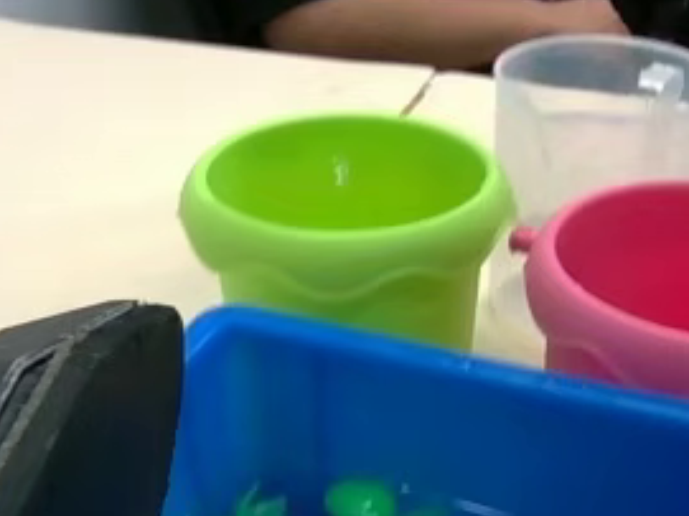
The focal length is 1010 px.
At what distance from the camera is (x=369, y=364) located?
281 mm

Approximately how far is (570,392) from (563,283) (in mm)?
43

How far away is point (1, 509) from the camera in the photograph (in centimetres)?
6.2

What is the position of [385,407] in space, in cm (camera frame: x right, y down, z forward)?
(1.1, 4.3, 28.4)

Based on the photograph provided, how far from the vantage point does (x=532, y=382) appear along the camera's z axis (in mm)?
265

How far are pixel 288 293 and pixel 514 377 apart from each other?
0.081 m

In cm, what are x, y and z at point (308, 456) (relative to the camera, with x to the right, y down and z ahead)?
(-1.1, 6.0, 30.2)

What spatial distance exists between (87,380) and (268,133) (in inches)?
13.15

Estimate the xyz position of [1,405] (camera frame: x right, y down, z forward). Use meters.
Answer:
(-0.023, 0.010, 0.070)

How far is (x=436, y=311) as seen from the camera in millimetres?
329

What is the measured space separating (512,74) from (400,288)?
0.156 metres

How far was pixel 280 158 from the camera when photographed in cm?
40.6

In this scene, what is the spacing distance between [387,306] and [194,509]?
86 millimetres

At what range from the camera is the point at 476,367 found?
0.271 meters

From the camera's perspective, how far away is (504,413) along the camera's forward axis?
0.269 metres

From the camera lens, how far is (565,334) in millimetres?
285

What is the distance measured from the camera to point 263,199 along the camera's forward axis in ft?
1.308
